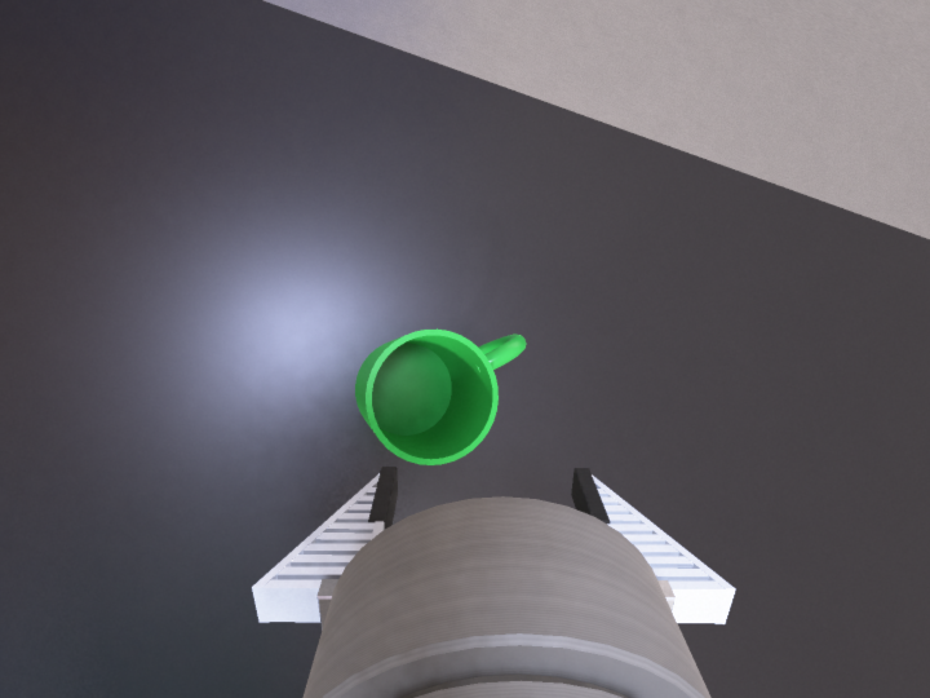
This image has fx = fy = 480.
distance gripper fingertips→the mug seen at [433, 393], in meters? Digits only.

0.155

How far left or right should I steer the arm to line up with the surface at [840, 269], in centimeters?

right: 33.7

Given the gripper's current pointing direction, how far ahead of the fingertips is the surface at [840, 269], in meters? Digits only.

0.287

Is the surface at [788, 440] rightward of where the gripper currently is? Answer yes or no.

yes

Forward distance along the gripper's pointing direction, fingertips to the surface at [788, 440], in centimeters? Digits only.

20.8

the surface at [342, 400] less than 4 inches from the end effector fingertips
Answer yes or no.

no

